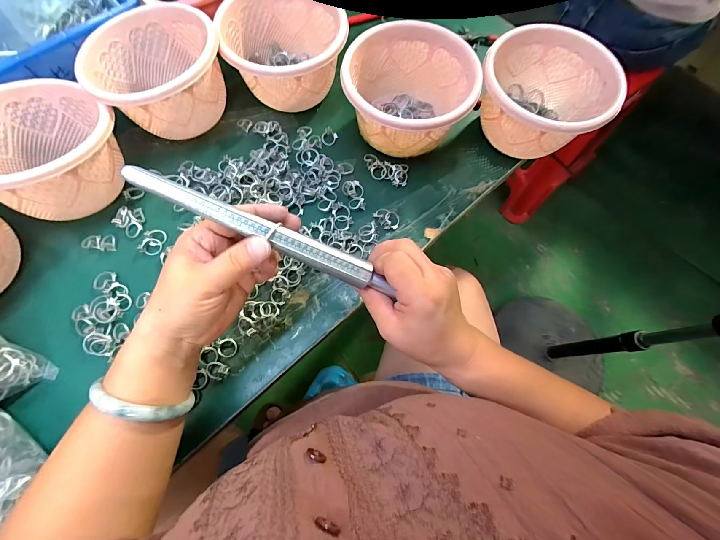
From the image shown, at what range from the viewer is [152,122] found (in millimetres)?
364

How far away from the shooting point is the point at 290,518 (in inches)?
5.87

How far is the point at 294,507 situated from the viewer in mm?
156

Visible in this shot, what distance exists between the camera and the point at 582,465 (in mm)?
180

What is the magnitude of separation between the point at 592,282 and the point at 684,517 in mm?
1243

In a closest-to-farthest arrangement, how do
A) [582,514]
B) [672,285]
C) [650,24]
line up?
[582,514] < [650,24] < [672,285]

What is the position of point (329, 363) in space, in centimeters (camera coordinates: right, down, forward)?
(-9.8, 30.0, 103.4)

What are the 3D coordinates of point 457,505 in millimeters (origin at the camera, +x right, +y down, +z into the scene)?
(49, 118, 162)

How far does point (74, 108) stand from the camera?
0.364 meters

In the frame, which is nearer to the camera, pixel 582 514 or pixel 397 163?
pixel 582 514

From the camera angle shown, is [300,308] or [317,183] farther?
[317,183]

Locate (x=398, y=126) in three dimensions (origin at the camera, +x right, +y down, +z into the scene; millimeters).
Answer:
(41, -153, 345)

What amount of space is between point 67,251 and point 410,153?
0.411 metres

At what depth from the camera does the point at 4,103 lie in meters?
0.338

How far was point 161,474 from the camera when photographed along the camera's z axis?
24.9 cm

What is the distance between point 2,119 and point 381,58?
422 millimetres

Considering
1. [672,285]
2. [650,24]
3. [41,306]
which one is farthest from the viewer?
[672,285]

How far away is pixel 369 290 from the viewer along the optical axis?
0.277 metres

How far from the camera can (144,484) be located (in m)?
0.235

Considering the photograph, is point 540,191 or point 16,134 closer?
point 16,134

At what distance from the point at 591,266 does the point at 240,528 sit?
4.479 ft

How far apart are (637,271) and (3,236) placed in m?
1.455

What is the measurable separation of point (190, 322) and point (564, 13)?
107.4 centimetres
